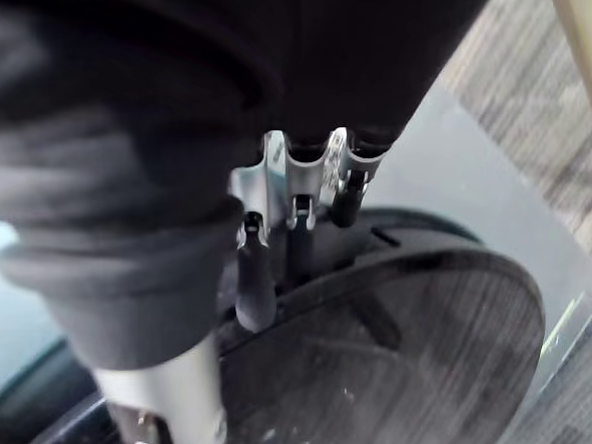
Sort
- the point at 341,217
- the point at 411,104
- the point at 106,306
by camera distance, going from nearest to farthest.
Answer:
1. the point at 106,306
2. the point at 411,104
3. the point at 341,217

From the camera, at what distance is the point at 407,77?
0.229ft

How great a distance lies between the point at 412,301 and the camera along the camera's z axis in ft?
0.630

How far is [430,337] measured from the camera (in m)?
0.214

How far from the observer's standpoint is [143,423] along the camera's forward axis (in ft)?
0.226

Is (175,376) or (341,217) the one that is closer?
(175,376)

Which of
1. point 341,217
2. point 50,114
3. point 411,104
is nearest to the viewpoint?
point 50,114

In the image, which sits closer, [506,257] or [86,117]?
[86,117]

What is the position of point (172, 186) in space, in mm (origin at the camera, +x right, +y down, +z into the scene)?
(-21, -6, 52)

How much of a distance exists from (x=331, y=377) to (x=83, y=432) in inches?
5.01

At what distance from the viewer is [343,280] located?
16.1cm

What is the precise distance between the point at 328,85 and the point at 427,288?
165 millimetres

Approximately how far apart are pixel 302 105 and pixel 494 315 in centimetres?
24.8

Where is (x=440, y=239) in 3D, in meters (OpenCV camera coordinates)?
(0.095, 0.012, 0.205)

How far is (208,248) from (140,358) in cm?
3.0

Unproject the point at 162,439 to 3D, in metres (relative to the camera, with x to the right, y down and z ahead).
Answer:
(-0.033, 0.053, 0.071)

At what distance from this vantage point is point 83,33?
0.117 feet

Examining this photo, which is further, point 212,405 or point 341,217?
point 341,217

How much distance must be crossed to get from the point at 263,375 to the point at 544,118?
2.530ft

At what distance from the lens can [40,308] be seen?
13.5 centimetres

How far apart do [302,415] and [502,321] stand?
17.8cm

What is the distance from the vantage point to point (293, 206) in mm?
150

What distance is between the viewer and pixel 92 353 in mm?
63
